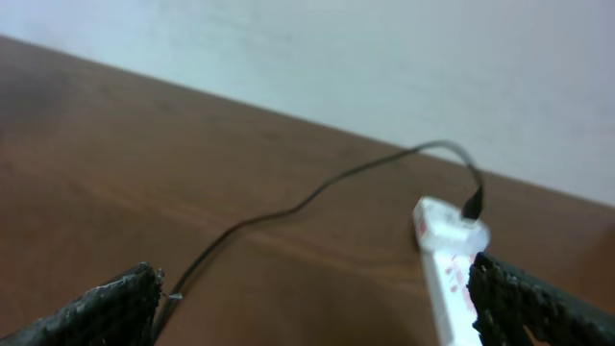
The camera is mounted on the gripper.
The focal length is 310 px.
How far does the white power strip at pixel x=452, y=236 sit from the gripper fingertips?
About 278 mm.
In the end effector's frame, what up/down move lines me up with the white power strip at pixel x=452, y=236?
Down 125 mm.
